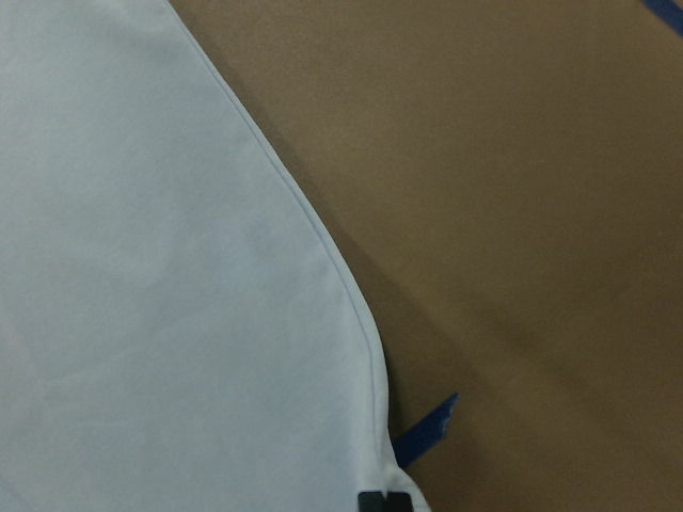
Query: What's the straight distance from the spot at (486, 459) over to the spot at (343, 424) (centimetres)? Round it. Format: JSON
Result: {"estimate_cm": 6}
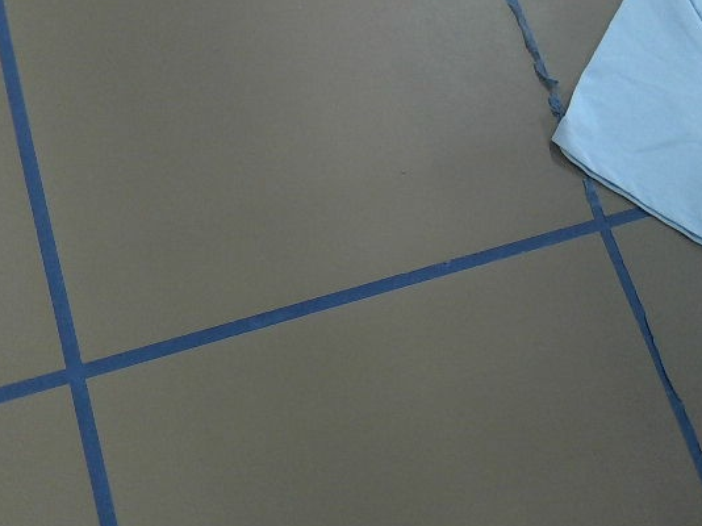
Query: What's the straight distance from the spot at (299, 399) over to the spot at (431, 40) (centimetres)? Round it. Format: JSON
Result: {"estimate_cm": 31}
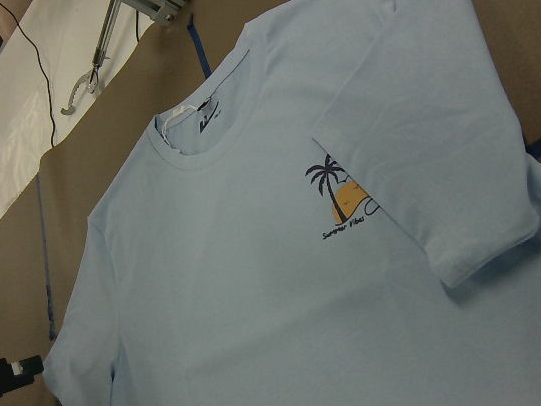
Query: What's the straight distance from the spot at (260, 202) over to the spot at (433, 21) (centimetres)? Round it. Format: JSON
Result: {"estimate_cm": 21}
